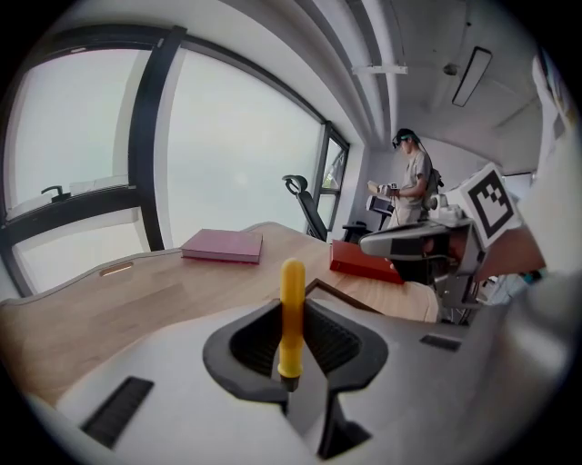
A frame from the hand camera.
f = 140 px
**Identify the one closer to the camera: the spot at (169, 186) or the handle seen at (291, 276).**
The handle seen at (291, 276).

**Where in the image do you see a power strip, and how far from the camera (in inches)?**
Not in frame.

